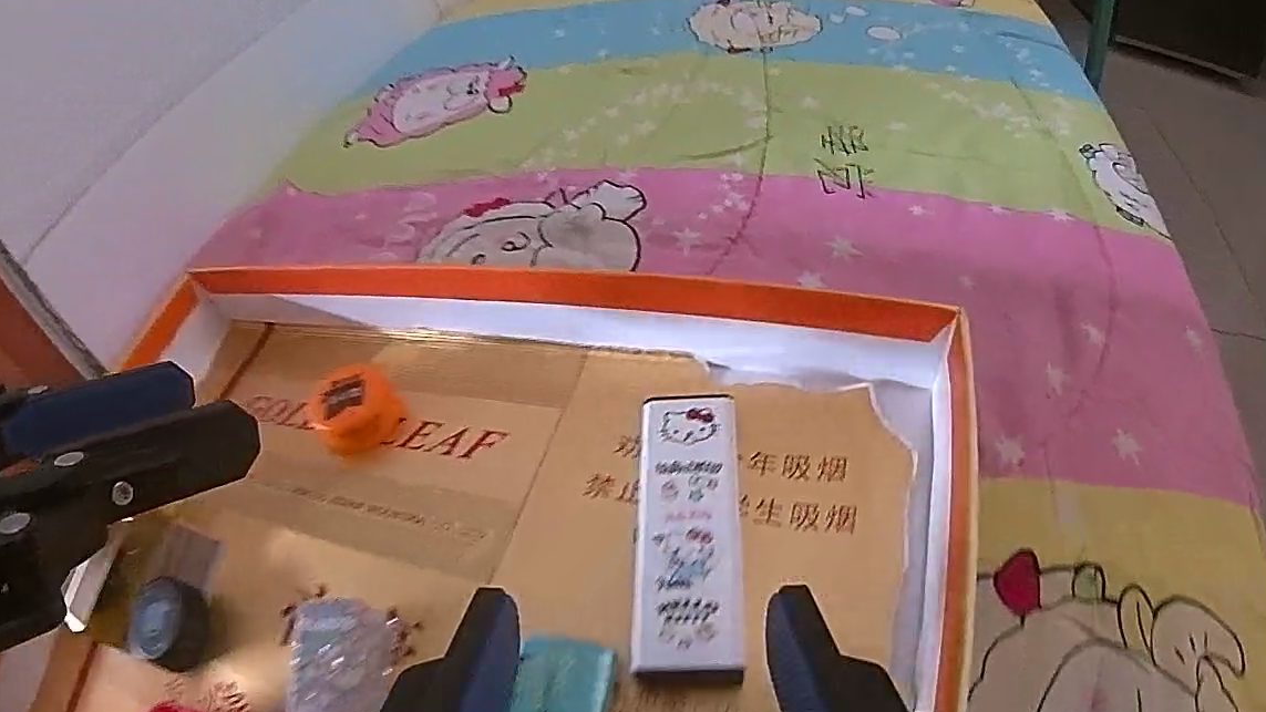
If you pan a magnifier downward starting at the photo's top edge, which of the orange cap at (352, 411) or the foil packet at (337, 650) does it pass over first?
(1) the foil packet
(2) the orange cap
(2) the orange cap
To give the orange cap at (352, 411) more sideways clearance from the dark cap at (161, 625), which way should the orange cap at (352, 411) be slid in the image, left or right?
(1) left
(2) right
(2) right
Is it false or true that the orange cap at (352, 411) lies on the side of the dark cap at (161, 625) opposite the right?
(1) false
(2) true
(1) false
